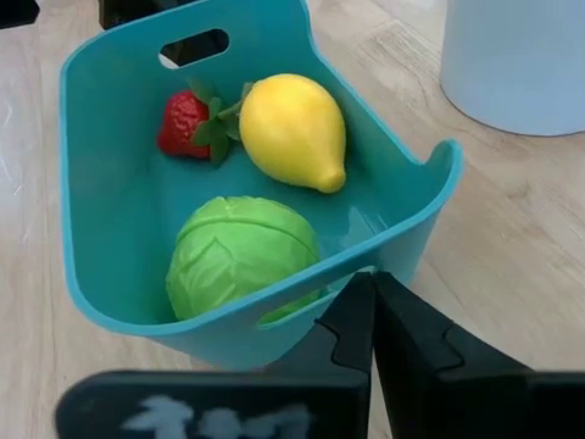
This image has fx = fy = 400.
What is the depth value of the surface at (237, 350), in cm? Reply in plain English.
About 11.0 cm from the camera.
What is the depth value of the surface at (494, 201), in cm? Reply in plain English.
About 16.1 cm from the camera.
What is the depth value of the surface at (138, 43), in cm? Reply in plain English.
About 18.4 cm from the camera.
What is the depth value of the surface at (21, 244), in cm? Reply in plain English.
About 19.8 cm from the camera.
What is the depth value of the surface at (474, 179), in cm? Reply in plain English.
About 17.1 cm from the camera.
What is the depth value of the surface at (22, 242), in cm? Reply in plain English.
About 19.8 cm from the camera.
